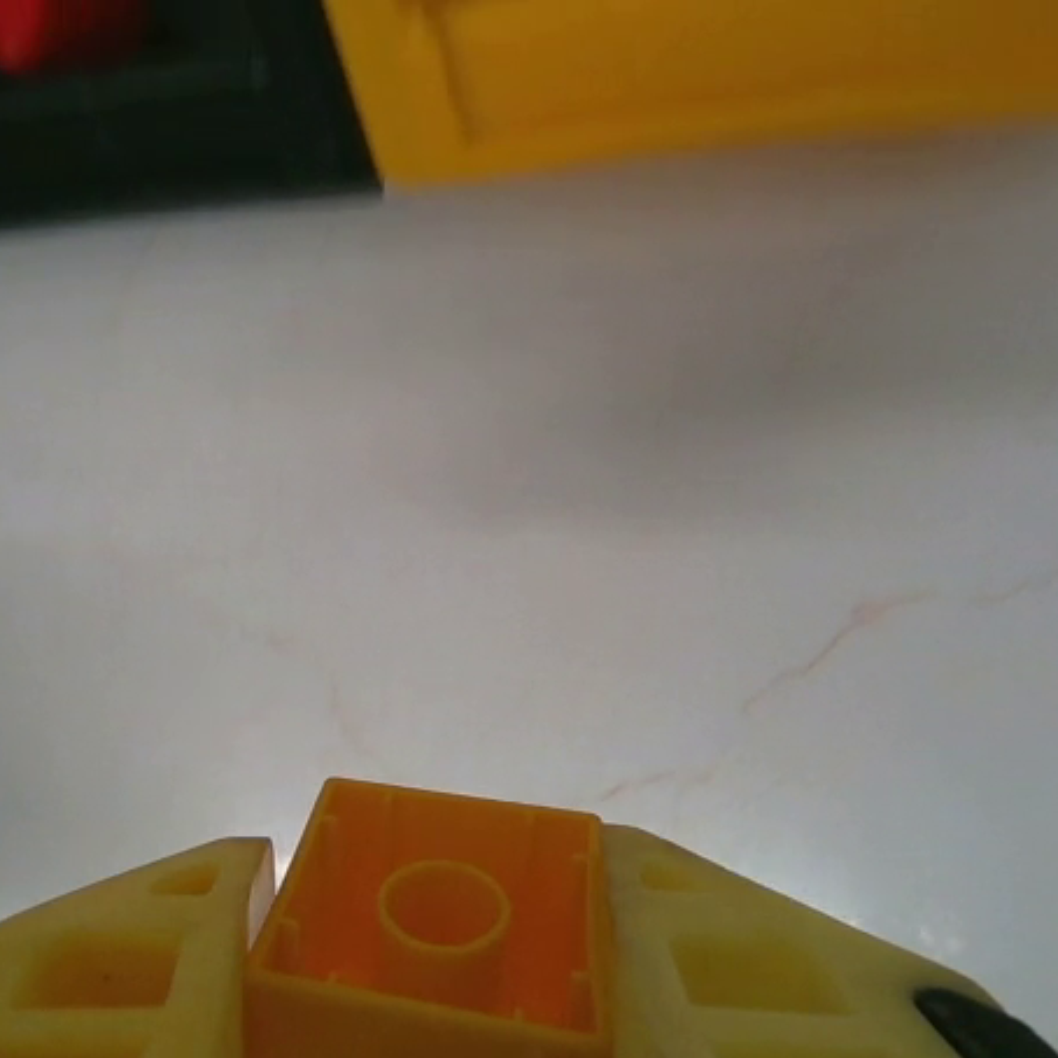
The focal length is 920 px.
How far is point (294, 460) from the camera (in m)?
0.198
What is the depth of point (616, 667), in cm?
18.4
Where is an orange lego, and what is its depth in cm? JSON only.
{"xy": [429, 956], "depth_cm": 8.1}
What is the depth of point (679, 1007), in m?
0.062
